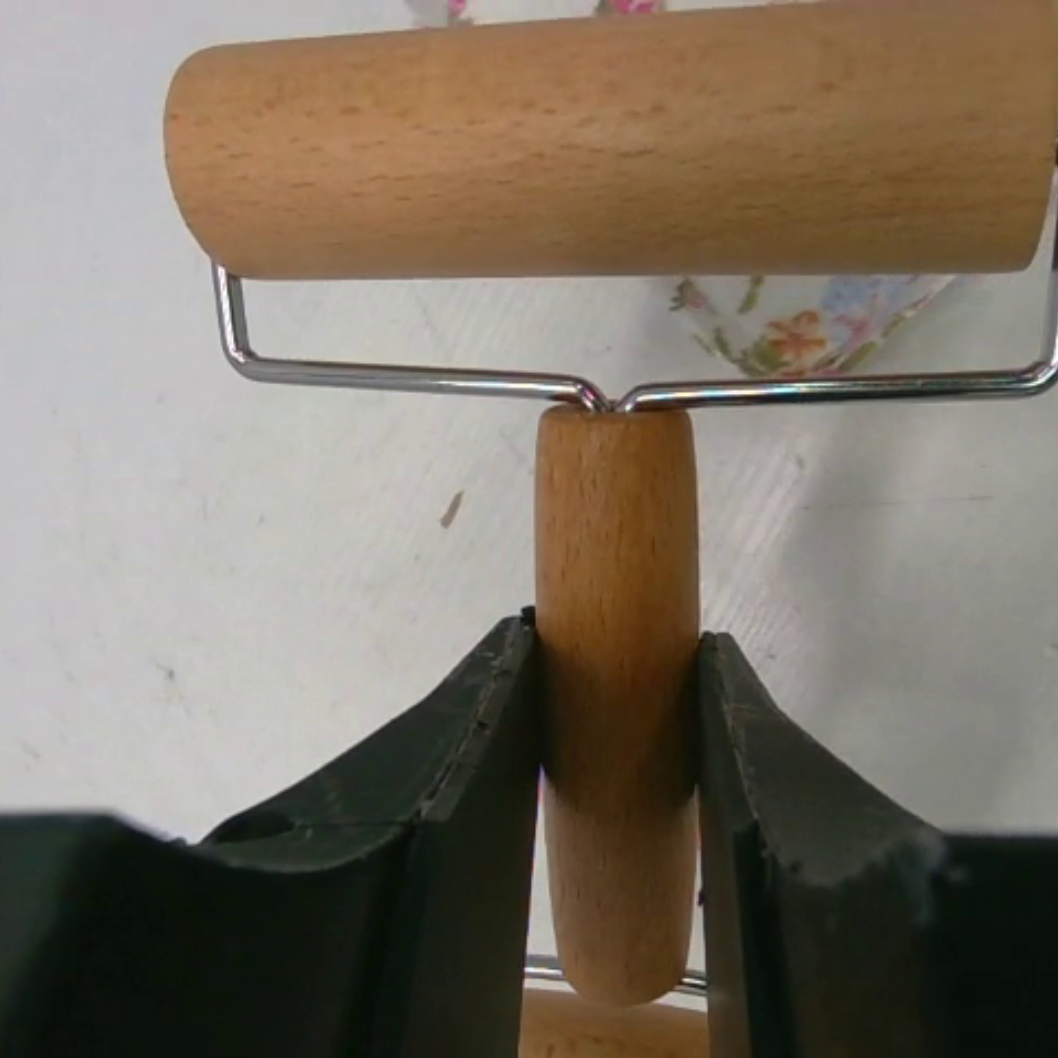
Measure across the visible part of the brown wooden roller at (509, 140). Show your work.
Real size ≈ 10.3 cm
Endpoints: (166, 144), (1054, 135)
Apparent size = sqrt((1054 - 166)^2 + (144 - 135)^2) = 888 px
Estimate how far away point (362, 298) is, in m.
0.291
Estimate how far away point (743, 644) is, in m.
0.259
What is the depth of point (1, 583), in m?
0.347
